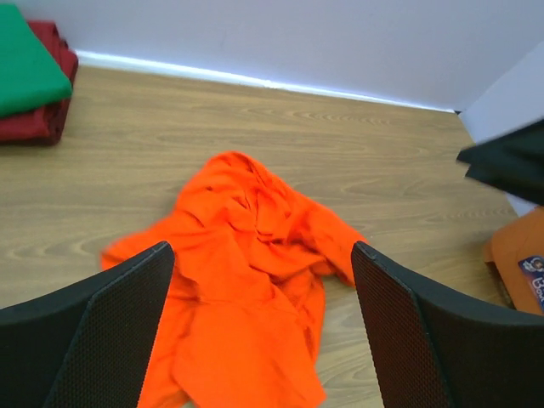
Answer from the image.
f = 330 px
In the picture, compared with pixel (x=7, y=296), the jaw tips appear higher.
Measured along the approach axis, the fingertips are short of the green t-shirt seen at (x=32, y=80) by 28.0 centimeters.
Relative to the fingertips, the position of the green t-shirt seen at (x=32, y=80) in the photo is higher.
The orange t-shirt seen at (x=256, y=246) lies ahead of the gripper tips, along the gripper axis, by 15.6 centimeters.
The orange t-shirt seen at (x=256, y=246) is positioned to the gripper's left.
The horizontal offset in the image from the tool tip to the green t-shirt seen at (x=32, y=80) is 27.6 centimeters to the left.
